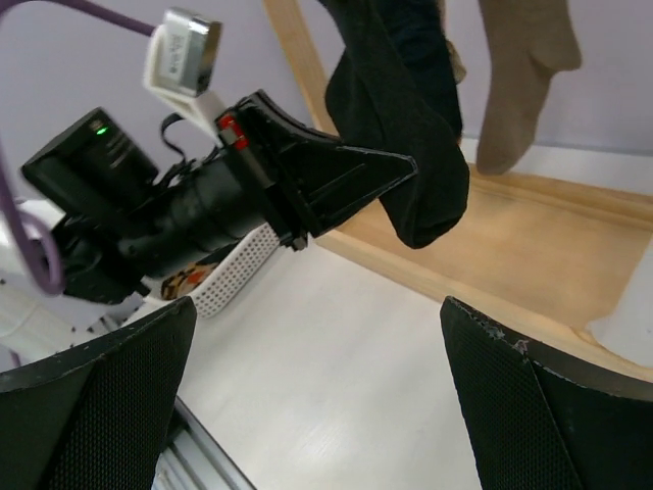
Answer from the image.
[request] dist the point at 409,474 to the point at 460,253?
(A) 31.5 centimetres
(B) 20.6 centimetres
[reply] A
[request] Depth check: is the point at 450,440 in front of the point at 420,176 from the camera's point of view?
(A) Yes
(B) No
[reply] B
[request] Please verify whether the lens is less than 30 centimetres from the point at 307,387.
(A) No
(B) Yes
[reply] A
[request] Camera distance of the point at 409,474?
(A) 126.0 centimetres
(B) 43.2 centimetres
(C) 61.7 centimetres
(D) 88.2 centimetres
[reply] B
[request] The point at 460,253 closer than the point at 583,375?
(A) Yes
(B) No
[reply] B
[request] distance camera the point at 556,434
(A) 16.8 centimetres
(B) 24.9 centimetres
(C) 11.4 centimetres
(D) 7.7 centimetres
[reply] D
